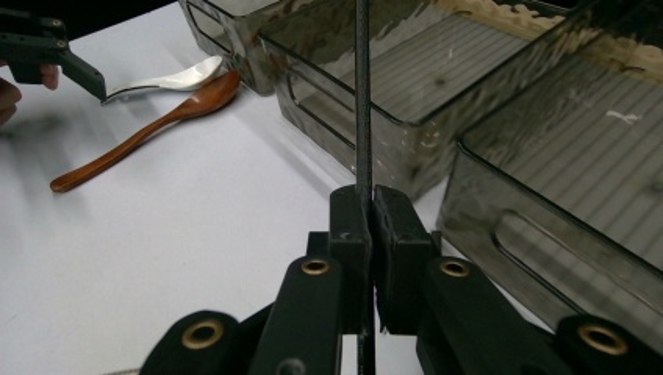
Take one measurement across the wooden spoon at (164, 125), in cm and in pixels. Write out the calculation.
True size ≈ 17.5 cm
Edges: (60, 191), (239, 79)
Apparent size = √((239 - 60)² + (191 - 79)²) = 211 px
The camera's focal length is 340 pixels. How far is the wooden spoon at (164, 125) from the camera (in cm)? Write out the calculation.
Depth = focal length × true size / apparent size = 340 × 17.5 / 211 = 28.2 cm
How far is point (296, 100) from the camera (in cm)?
25.9
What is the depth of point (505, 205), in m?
0.150
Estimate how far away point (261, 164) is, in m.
0.269
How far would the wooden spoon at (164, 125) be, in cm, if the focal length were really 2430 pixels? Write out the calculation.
Depth = focal length × true size / apparent size = 2430 × 17.5 / 211 = 201.5 cm
